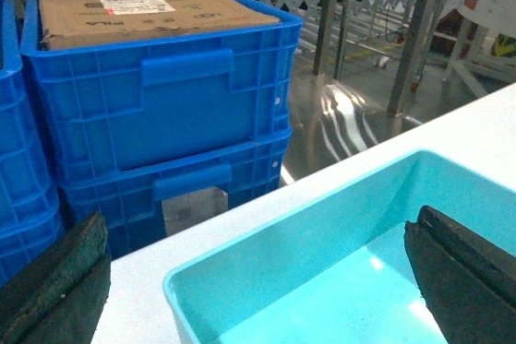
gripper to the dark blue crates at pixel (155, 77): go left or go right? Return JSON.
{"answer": "left"}
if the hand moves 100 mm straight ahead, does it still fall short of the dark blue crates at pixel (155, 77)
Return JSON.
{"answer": true}
